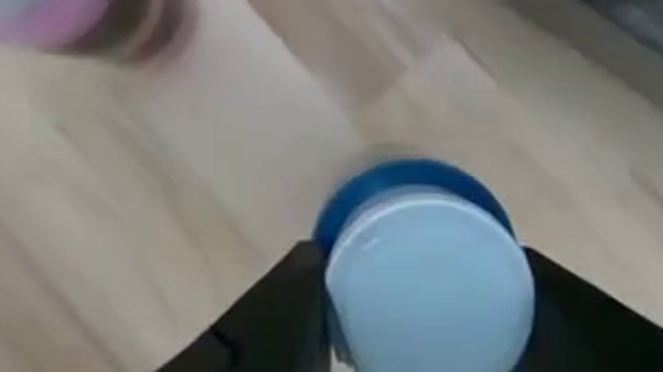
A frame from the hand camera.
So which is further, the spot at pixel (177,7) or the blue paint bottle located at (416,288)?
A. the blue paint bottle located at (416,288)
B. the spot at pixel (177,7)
B

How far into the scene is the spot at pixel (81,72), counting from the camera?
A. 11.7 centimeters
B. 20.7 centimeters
B

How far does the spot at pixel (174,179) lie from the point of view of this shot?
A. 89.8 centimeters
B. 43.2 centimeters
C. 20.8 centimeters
C

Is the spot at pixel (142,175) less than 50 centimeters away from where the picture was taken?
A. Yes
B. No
A

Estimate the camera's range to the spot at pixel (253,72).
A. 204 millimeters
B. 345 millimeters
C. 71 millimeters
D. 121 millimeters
A

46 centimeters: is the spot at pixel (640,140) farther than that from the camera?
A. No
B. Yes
A

